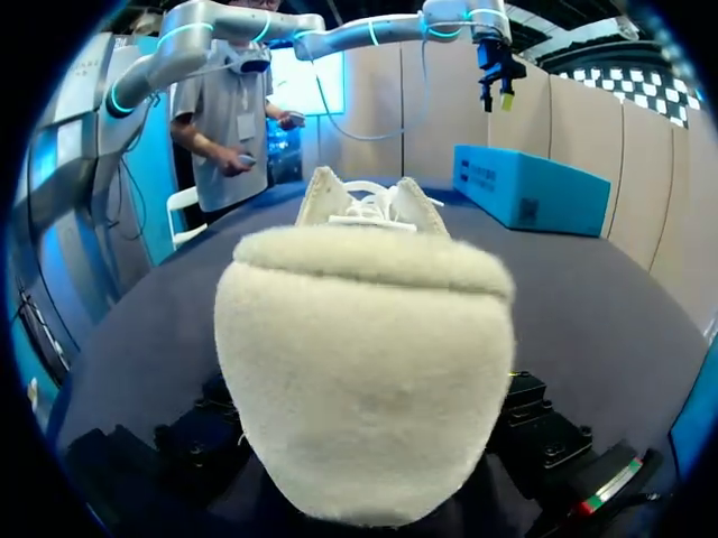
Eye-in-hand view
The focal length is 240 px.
Q: How far from the camera would you say the surface at column 348, row 280 is in centimetres? No need to be exact. Don't use digits.
A: four centimetres
Q: How far from the camera would you say the surface at column 293, row 103 is in centimetres? No need to be exact. Don't use digits.
A: one hundred thirty-eight centimetres
Q: How far from the camera would you say the surface at column 247, row 204 is in centimetres? No need to be exact. Don't use digits.
A: sixty centimetres
